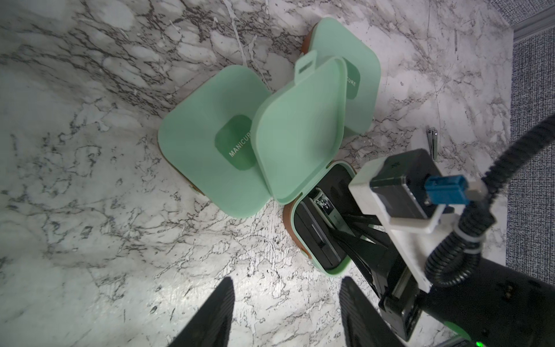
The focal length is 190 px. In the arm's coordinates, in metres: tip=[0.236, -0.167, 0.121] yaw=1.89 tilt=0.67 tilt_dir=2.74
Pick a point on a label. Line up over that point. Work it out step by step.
Label: pixel (232, 141)
Going straight down, the gripper lands at: (231, 232)
Gap right in the picture ≈ -0.005 m
Gap up in the picture ≈ 0.080 m
Picture right, in the arm's axes = (cos(yaw), sin(yaw)) = (cos(1.89), sin(1.89)) = (-0.314, 0.949)
Picture up, in the arm's axes = (-sin(yaw), cos(yaw)) = (-0.949, -0.314)
Move = gap right × picture right + gap up × picture up = -0.005 × (-0.314, 0.949) + 0.080 × (-0.949, -0.314) = (-0.074, -0.030) m
Goal = tip + move = (0.236, -0.167) + (-0.074, -0.030) = (0.162, -0.197) m
Distance to move = √((-0.074)² + (-0.030)²) = 0.080 m
Lined up before moving (within 0.02 m)? 0.080 ≥ 0.02, so no
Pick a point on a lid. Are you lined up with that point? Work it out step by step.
Lid: pixel (297, 122)
Going straight down, the gripper lands at: (231, 232)
Gap right in the picture ≈ 0.042 m
Gap up in the picture ≈ 0.094 m
Picture right, in the arm's axes = (cos(yaw), sin(yaw)) = (cos(1.89), sin(1.89)) = (-0.314, 0.949)
Picture up, in the arm's axes = (-sin(yaw), cos(yaw)) = (-0.949, -0.314)
Move = gap right × picture right + gap up × picture up = 0.042 × (-0.314, 0.949) + 0.094 × (-0.949, -0.314) = (-0.102, 0.010) m
Goal = tip + move = (0.236, -0.167) + (-0.102, 0.010) = (0.134, -0.157) m
Distance to move = √((-0.102)² + 0.010²) = 0.102 m
Lined up (within 0.02 m)? 0.102 ≥ 0.02, so no
